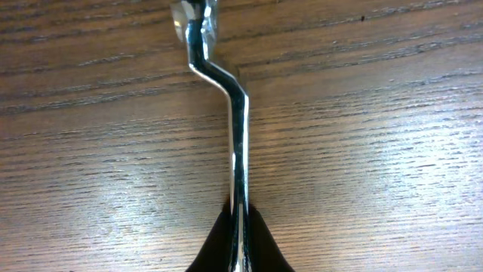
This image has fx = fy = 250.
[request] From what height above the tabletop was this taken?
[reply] The camera is at 7.4cm.
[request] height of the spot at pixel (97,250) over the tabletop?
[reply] Its height is 0.0cm.
